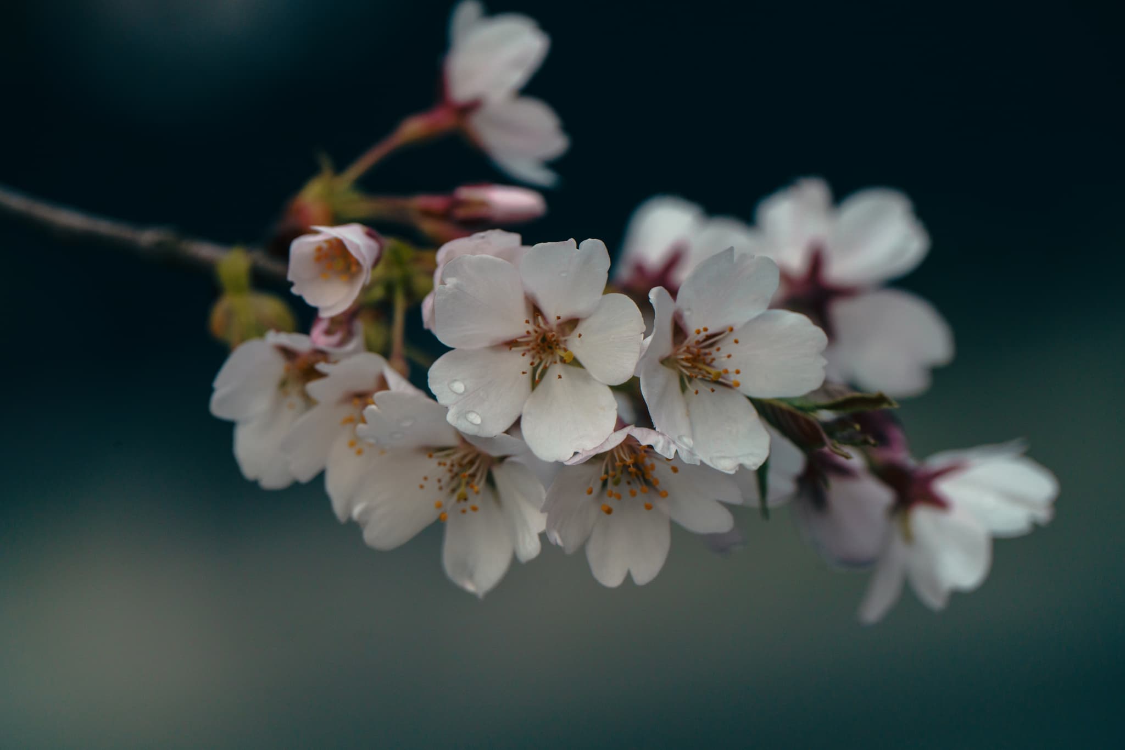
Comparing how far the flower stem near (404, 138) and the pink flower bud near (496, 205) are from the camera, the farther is the flower stem.
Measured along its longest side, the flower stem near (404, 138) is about 2.5 cm.
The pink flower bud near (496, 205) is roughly 0.6 cm across.
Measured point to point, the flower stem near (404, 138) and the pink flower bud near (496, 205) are 3.9 cm apart.
